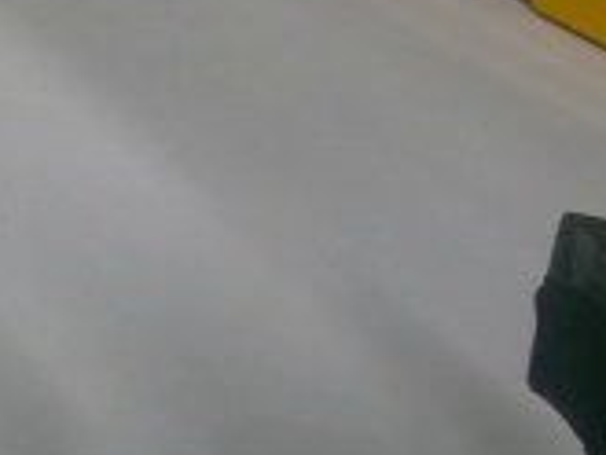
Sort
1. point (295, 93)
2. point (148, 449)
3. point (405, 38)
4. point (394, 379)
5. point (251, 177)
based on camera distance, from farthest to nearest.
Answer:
point (405, 38) → point (295, 93) → point (251, 177) → point (394, 379) → point (148, 449)

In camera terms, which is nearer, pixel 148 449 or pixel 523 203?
pixel 148 449

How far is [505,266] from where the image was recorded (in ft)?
0.62

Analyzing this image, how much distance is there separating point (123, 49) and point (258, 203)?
0.06 meters

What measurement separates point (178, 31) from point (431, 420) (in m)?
0.13

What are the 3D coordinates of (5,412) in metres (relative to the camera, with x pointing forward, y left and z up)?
(0.143, 0.056, -0.035)

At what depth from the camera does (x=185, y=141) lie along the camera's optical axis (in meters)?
0.20

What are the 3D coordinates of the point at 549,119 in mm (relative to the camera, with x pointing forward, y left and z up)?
(225, -61, 28)

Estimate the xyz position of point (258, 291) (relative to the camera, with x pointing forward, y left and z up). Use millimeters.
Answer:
(173, 10, -14)

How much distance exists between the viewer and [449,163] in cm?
20.8

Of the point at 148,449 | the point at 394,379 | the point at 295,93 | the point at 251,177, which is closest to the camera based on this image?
the point at 148,449

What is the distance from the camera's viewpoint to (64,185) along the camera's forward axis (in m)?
0.18

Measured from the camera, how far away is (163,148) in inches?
7.65

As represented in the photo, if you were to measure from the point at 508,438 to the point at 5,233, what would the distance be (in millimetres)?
110

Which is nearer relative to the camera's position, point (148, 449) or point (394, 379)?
point (148, 449)

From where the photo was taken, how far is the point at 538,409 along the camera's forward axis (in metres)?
0.17

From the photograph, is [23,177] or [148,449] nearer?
[148,449]

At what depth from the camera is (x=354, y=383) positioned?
163 mm

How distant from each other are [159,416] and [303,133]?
0.09 m

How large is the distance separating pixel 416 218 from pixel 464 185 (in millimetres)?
18

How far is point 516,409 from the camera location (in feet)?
0.55

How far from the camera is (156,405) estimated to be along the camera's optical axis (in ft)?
0.49
